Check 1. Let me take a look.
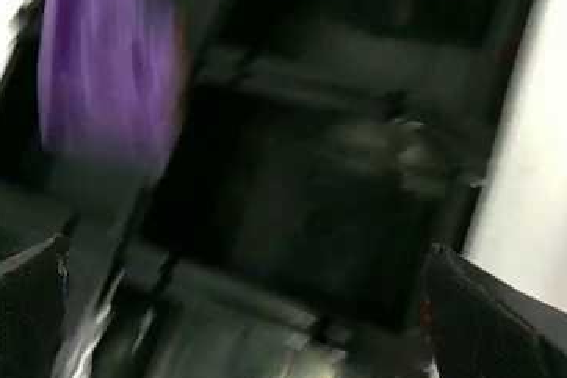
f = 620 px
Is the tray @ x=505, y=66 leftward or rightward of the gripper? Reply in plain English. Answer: Pretty sure it's right.
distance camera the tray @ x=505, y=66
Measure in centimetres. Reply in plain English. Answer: The camera is 34.9 cm from the tray @ x=505, y=66.
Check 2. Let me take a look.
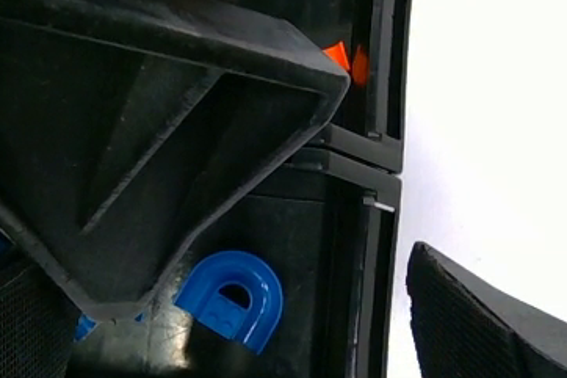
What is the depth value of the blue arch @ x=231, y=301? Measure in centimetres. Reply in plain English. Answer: The depth is 28.6 cm.
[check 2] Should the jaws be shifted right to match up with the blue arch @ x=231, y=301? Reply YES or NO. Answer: NO
